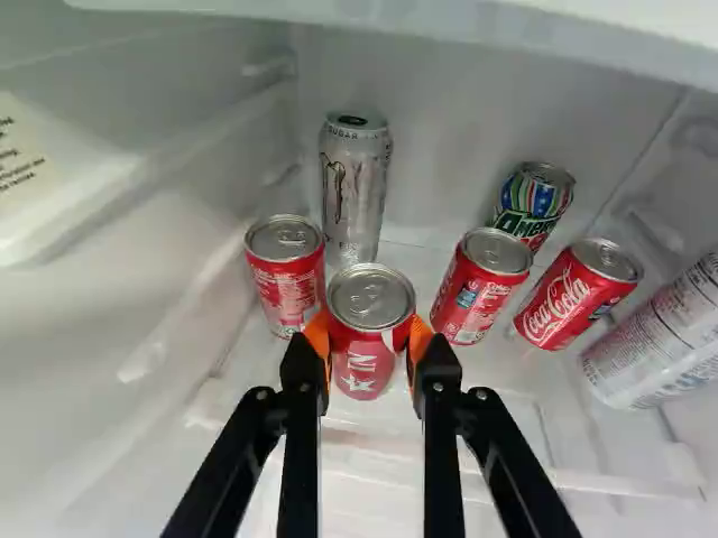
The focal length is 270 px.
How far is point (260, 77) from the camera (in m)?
0.210
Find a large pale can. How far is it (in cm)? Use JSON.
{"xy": [668, 349], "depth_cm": 17.7}
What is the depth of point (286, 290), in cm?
19.7
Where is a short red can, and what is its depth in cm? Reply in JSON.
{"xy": [287, 280], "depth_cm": 19.0}
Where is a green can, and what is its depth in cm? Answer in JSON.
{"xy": [533, 205], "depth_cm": 26.3}
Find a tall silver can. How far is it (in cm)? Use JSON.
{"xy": [353, 186], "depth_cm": 23.7}
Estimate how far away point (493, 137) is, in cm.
28.7
